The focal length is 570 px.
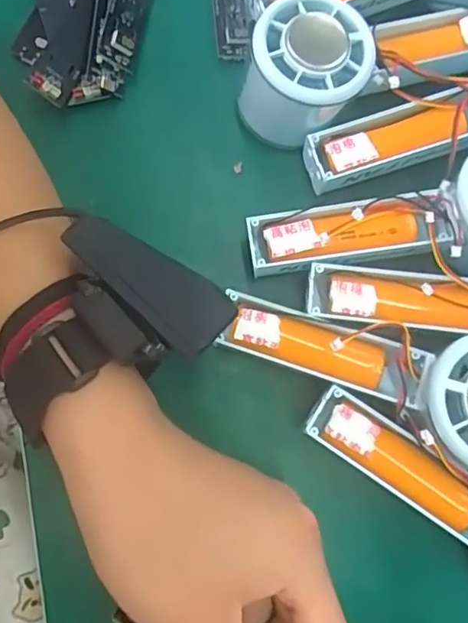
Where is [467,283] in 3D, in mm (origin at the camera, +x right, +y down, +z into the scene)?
(107, -14, 270)

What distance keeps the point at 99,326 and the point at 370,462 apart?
0.441 feet

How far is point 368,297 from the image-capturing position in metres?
0.270

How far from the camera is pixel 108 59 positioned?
0.957 feet

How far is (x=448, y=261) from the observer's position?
0.901ft

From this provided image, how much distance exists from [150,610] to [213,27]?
27.8cm

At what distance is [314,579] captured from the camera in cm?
22.4

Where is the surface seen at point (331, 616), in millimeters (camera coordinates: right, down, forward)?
(36, 114, 231)

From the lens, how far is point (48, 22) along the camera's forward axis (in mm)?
296

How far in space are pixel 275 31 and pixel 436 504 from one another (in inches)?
8.74

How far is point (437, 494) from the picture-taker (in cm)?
26.1

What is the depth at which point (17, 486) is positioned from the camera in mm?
424

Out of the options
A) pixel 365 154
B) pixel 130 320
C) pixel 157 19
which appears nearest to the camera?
pixel 130 320

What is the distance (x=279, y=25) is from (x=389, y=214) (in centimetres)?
10.2

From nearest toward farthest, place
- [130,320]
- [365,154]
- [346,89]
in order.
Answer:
[130,320] < [346,89] < [365,154]

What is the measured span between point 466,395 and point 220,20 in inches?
9.09

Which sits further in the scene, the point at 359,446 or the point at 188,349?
the point at 359,446

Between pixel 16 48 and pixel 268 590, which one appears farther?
pixel 16 48

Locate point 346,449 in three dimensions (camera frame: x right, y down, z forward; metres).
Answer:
(0.049, 0.060, 0.263)

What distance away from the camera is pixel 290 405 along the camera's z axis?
30.1 cm

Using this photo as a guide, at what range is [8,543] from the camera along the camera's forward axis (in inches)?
16.41

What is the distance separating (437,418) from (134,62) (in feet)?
0.762

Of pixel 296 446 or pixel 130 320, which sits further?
pixel 296 446
